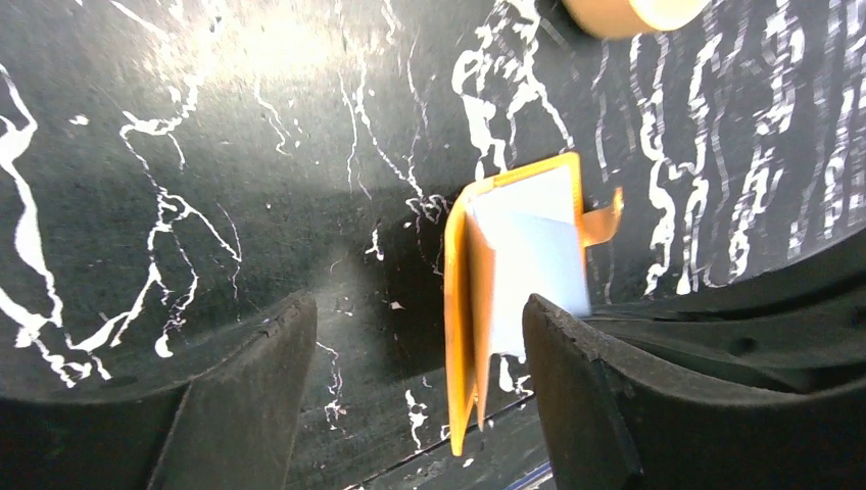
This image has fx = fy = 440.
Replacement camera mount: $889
[request] What's the approach-axis offset to the spot at pixel (462, 307) from the fingertips in centimeters?
[reply] 2.2
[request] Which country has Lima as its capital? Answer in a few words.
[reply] Peru
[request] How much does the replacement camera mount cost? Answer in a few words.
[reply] $889
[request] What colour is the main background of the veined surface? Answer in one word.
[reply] Black
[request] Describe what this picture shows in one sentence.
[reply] A dark two-fingered gripper is at an orange and white object over a black surface with white marble-like veins, with part of another orange-tan object at the top.
[request] Please report the left/right offset of the spot at pixel (462, 307) from the gripper. Report lengths in centimeters. Use signs: + is right.
[reply] +1.9
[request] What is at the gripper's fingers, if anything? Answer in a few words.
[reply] An orange-edged object with white inside
